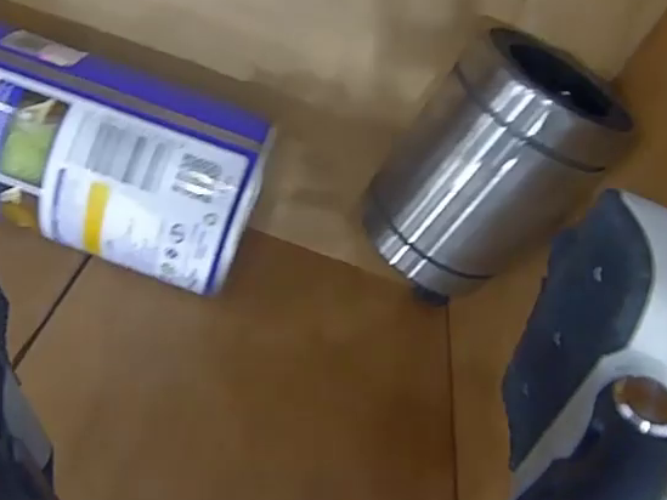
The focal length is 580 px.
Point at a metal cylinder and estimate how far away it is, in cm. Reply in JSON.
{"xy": [507, 142], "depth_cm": 15.6}
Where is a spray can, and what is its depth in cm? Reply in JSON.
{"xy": [134, 169], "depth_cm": 17.4}
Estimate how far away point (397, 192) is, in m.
0.18
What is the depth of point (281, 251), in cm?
24.7
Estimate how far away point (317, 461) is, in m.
0.18
